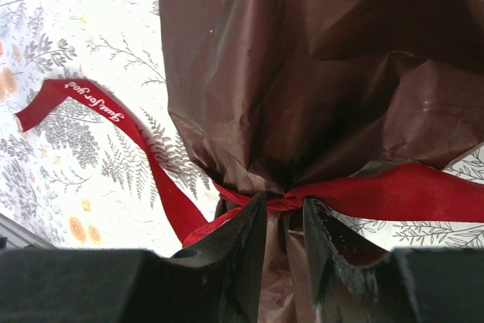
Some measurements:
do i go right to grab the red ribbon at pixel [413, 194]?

Yes

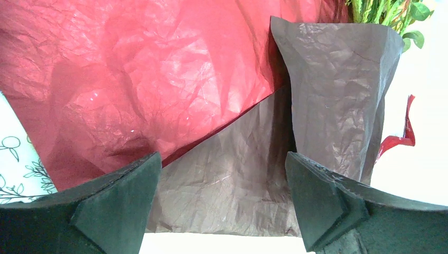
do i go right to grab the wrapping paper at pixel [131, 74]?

No

